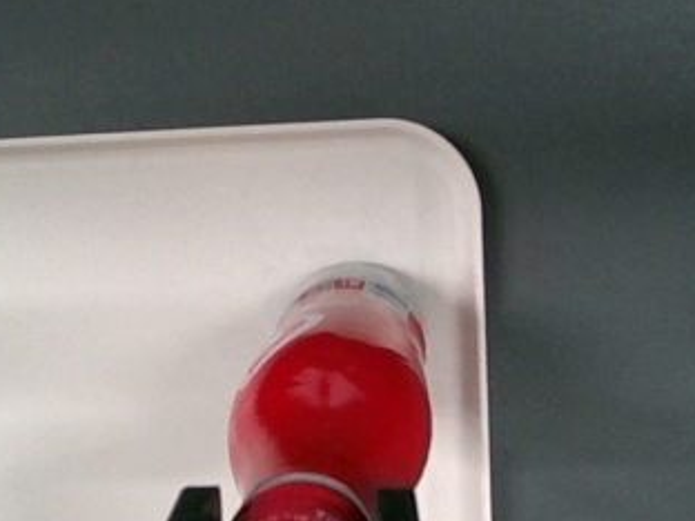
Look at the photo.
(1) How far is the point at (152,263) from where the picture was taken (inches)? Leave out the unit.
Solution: 13
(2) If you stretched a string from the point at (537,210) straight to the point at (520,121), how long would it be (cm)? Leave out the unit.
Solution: 3
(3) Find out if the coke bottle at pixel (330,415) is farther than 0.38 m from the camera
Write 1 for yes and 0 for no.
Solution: 0
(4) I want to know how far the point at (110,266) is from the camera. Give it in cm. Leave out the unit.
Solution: 33
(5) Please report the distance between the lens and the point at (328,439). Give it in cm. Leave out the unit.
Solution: 18
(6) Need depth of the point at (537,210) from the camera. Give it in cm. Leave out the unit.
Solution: 32
